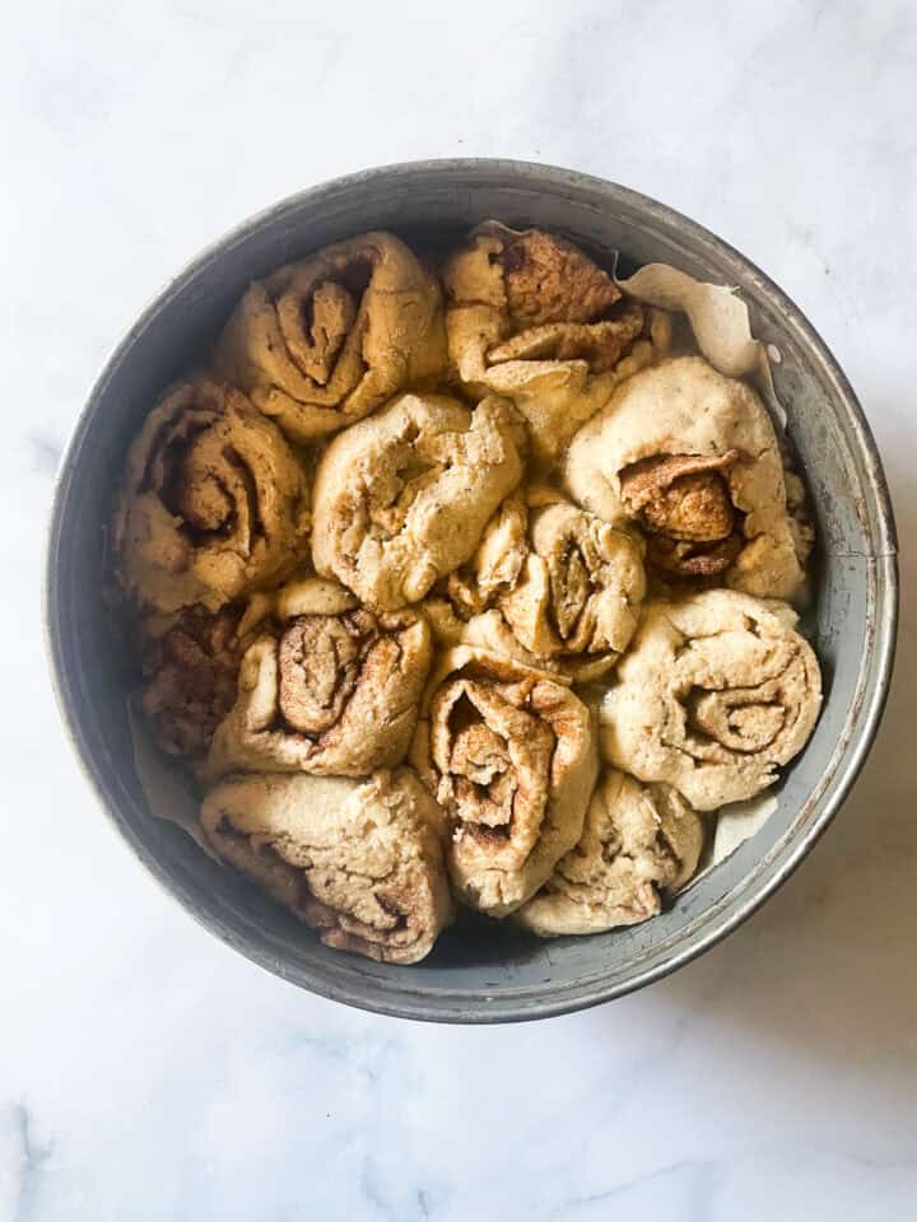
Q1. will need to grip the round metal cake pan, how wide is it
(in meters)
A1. Approximately 0.235 m

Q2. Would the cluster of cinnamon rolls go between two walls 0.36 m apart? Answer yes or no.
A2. Yes

